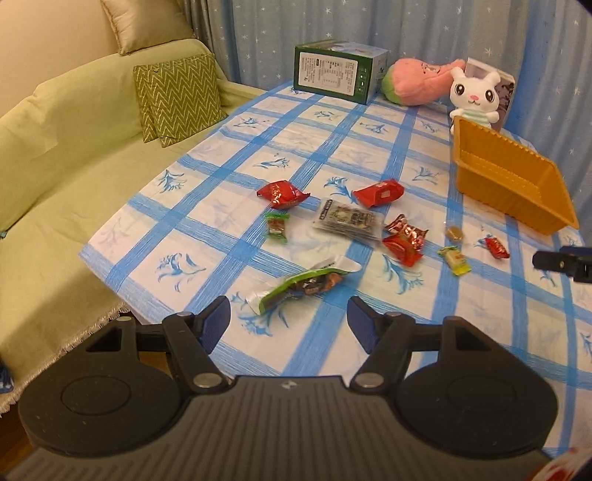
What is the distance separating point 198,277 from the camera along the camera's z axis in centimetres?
29.2

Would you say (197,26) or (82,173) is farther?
(197,26)

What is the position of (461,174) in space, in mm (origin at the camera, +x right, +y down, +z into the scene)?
(272, -95, 366)

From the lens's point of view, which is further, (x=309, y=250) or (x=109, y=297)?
(x=109, y=297)

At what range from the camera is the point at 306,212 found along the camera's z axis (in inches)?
14.23

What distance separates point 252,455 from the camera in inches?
1.50

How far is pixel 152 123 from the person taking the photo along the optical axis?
111.7 cm

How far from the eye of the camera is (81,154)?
0.957 m

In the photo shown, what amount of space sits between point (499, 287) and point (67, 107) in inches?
57.25

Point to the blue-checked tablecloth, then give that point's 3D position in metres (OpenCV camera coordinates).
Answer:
[333,147], at (0.079, -0.154, 0.472)

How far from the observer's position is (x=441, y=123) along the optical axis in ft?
1.924

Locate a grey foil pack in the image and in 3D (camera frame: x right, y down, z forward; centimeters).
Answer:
(348,219), at (7.1, -1.7, 32.4)

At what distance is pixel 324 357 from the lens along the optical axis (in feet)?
0.771

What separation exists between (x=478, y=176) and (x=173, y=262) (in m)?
0.445

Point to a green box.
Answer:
[335,71]

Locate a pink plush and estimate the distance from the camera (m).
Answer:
(418,83), 0.558 m

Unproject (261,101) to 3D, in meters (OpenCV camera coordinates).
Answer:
(-0.066, -0.321, 0.611)

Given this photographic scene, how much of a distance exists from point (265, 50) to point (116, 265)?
4.147ft

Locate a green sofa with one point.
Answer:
(56, 155)

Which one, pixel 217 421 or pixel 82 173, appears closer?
pixel 217 421

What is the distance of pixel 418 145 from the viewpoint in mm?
494

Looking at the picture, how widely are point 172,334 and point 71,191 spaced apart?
1.295 m

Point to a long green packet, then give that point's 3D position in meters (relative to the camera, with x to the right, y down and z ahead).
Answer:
(296, 287), at (0.007, 0.050, 0.256)
